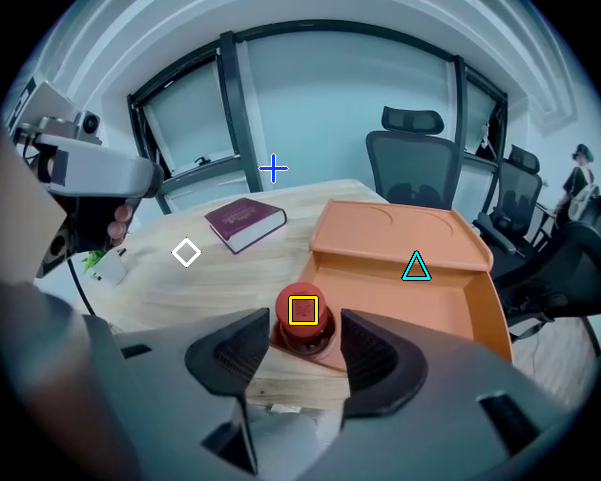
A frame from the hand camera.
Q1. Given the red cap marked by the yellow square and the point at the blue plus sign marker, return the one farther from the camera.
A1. the point at the blue plus sign marker

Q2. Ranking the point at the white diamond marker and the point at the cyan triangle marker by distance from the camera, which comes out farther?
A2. the point at the white diamond marker

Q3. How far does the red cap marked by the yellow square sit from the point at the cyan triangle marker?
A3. approximately 0.155 m

